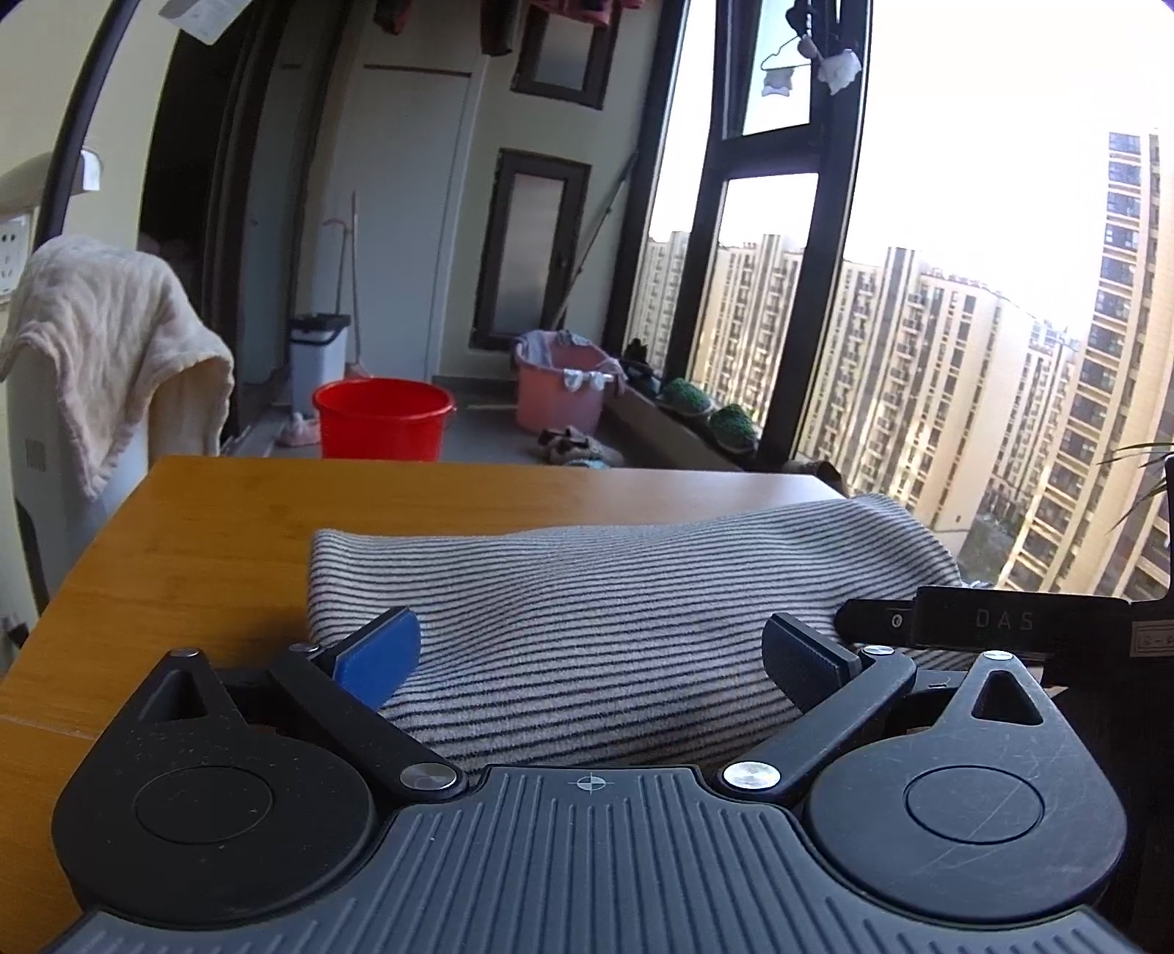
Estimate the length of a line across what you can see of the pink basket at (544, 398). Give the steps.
True size: about 34.1 cm
Edges: (518, 387), (605, 389)
Size in pixels = sqrt((605 - 518)^2 + (389 - 387)^2) = 87 px
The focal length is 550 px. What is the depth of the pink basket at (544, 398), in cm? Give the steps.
Distance = focal length * true size / size in pixels = 550 * 34.1 / 87 = 215.6 cm
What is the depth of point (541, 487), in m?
0.390
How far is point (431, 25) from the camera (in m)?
1.710
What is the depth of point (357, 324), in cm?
202.3
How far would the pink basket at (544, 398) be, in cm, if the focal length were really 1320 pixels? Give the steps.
Distance = focal length * true size / size in pixels = 1320 * 34.1 / 87 = 517.4 cm
